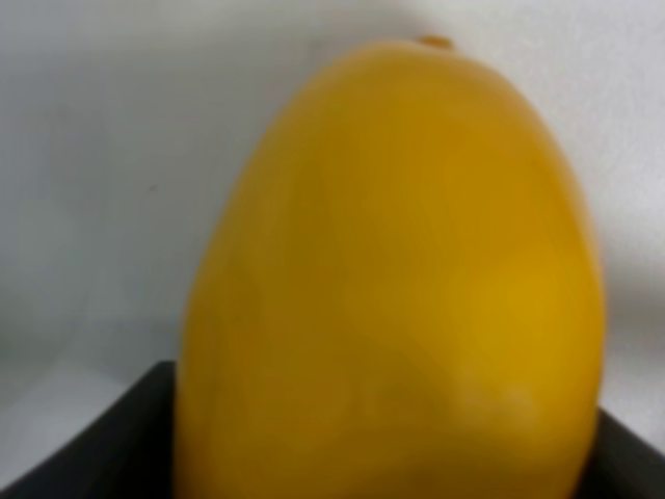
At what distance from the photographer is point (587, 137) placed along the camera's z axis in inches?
4.11

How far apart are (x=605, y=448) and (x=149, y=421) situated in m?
0.07

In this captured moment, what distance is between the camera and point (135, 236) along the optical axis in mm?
114

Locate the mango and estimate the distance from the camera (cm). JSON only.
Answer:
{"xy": [395, 282], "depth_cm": 7.2}

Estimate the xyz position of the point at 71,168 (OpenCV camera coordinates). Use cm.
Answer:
(-4.6, -1.5, 11.1)

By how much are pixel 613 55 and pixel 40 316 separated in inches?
4.42

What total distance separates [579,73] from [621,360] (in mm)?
49

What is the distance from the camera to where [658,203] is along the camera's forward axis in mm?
106

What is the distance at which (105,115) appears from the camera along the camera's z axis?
10.8 centimetres

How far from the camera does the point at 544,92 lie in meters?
0.10

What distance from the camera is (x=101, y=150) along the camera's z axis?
0.359 ft

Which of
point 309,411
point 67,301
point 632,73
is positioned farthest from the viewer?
point 67,301

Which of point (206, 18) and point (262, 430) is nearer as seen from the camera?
point (262, 430)

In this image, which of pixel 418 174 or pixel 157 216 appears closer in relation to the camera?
pixel 418 174

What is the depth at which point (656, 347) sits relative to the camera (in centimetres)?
10.7

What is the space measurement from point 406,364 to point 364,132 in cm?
2.9

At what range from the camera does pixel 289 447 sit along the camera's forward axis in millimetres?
73

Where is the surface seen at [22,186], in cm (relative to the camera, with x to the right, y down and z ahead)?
(-5.5, -1.2, 11.3)
